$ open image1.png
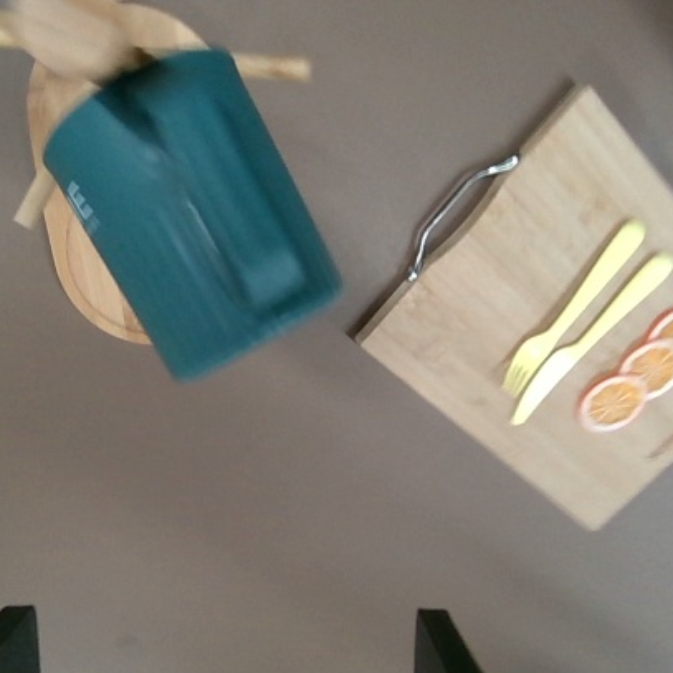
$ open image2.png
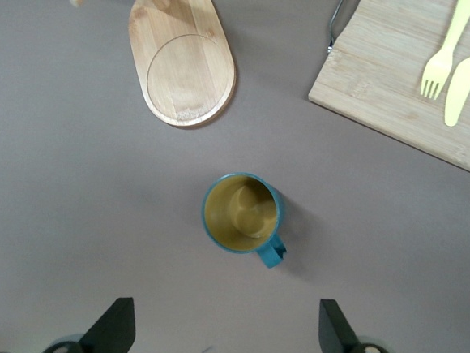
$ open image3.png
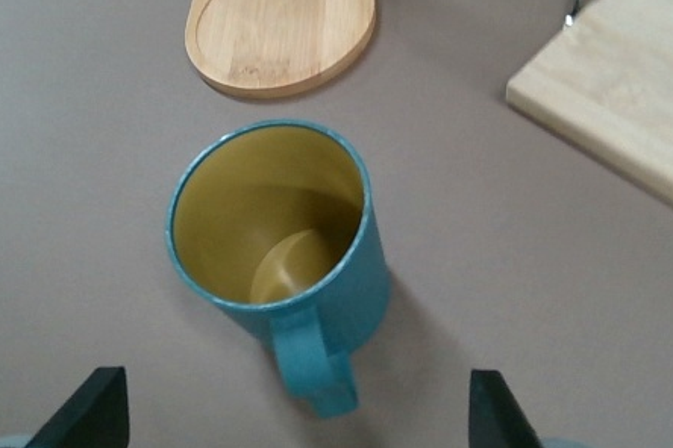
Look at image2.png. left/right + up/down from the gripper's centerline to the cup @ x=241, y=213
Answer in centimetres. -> right 0.4 centimeters / up 2.0 centimeters
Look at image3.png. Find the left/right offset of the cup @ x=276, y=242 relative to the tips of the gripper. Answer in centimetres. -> left 2.2 centimeters
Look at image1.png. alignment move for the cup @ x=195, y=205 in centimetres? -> left 1.2 centimeters / up 12.0 centimeters
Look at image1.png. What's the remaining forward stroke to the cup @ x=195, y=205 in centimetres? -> roughly 4.5 centimeters
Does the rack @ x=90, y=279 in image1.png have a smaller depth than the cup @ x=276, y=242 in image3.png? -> no
